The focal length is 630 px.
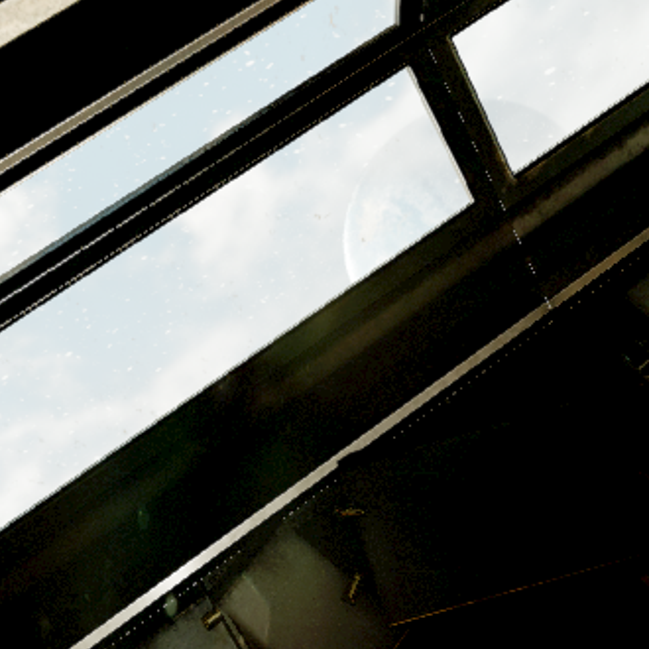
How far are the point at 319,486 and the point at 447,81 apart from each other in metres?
1.62

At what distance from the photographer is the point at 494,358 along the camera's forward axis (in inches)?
107

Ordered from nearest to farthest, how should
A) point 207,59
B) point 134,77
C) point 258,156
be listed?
point 134,77 < point 207,59 < point 258,156

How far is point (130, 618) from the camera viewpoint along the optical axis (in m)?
2.28

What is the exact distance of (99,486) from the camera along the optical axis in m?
2.18

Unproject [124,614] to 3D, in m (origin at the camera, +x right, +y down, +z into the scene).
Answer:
(-0.76, 1.11, 2.27)

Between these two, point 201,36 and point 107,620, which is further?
point 107,620

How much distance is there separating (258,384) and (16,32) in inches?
53.9

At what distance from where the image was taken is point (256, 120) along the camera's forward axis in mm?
2177

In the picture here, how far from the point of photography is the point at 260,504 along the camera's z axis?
241cm

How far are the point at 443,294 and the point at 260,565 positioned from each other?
4.20 ft

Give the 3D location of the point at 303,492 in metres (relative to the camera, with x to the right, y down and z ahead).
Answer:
(-0.09, 0.67, 2.47)

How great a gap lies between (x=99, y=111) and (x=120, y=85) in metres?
0.09

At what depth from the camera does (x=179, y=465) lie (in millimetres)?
2279

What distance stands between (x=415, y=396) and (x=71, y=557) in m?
1.46

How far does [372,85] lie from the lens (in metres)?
2.36

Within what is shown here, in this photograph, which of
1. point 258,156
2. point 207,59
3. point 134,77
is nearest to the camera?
point 134,77

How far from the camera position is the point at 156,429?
2.23m

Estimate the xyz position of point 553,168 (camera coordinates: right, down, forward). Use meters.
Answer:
(0.90, -0.62, 2.68)

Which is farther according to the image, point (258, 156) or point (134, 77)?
point (258, 156)

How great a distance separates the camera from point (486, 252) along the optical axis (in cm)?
263

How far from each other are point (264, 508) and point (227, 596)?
356 mm

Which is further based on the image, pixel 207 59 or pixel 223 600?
pixel 223 600
